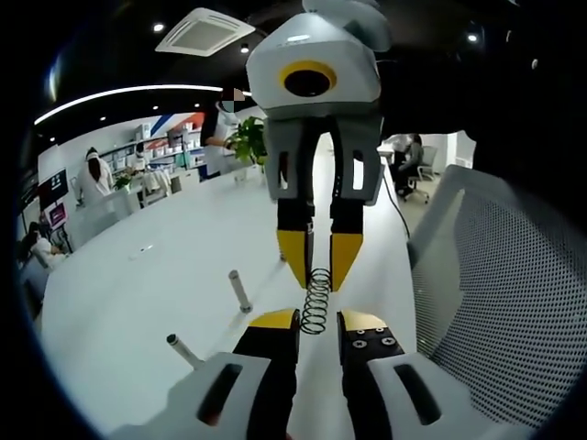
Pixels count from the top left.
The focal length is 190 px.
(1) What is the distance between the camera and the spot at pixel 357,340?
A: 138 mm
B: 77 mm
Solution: B
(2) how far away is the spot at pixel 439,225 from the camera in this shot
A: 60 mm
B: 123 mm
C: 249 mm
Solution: C
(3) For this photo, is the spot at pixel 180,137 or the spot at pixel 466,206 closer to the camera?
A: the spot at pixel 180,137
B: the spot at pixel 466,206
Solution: B
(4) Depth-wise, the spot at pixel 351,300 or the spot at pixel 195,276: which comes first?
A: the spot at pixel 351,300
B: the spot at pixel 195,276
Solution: A
